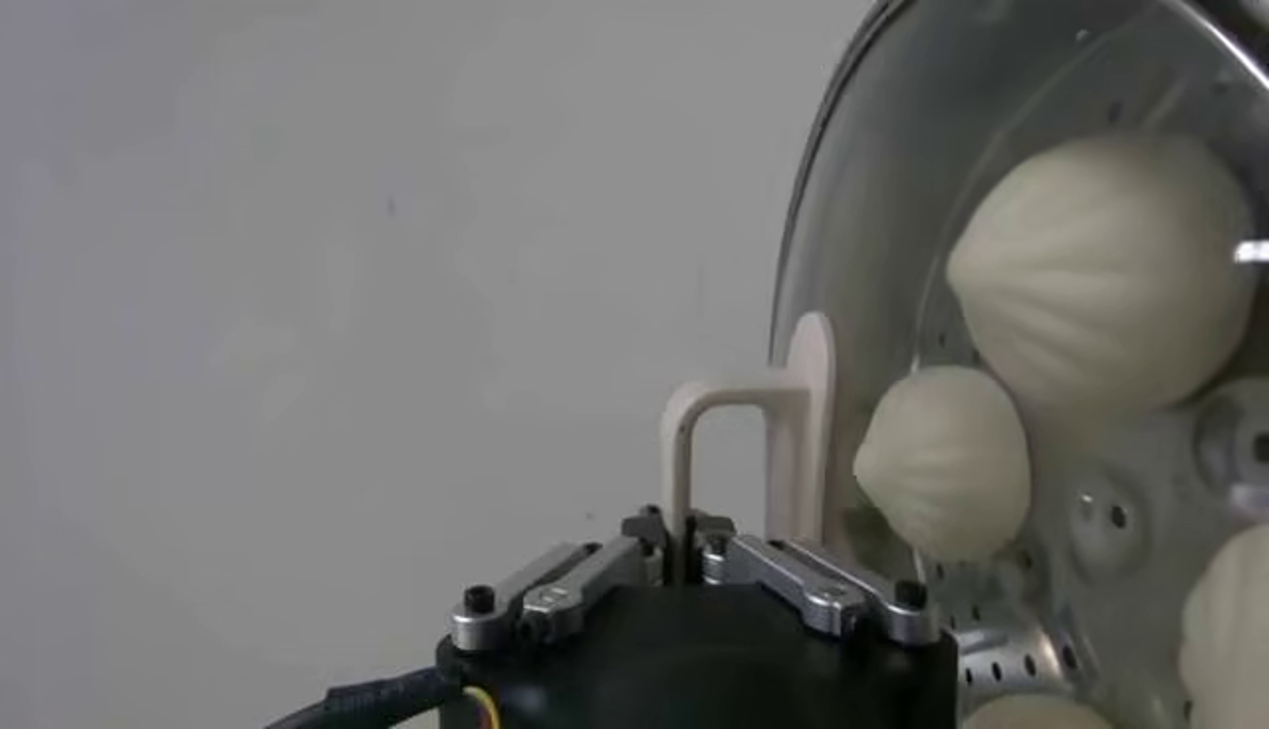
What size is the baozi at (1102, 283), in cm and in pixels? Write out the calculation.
Real size ≈ 7.4 cm
Opposite edges: (1083, 139), (1121, 413)
Apparent size = √((1121 - 1083)² + (413 - 139)²) = 277 px
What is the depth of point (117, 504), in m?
0.489
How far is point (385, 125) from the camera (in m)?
0.459
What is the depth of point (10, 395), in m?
0.473
